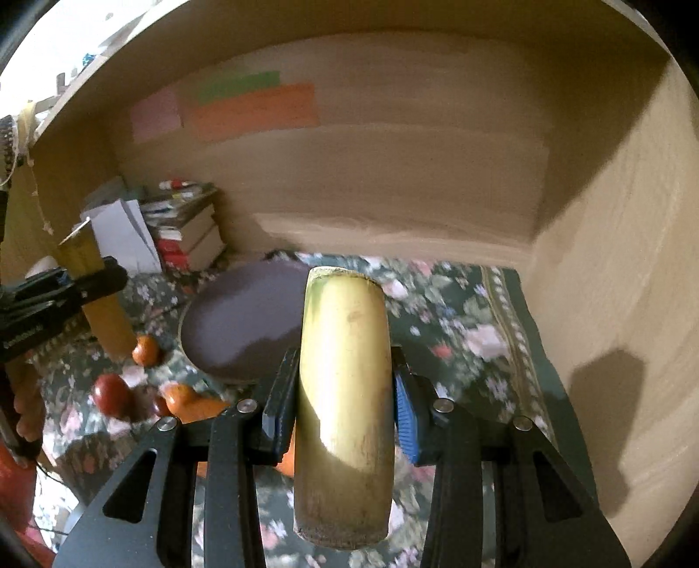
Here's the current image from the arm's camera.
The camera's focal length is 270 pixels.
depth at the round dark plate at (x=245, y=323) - 12.0 inches
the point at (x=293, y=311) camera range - 12.4 inches
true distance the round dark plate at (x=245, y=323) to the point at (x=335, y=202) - 8.2 inches
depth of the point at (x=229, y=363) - 10.1 inches
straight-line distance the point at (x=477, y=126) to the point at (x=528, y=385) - 11.9 inches
